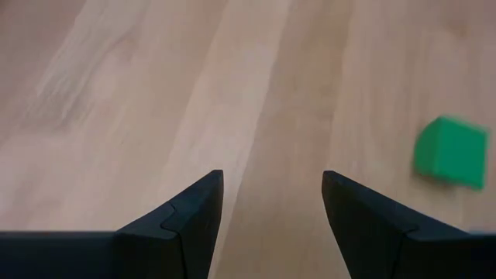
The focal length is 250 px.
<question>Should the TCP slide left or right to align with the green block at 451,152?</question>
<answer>right</answer>
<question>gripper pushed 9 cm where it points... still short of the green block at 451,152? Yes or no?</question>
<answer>No</answer>
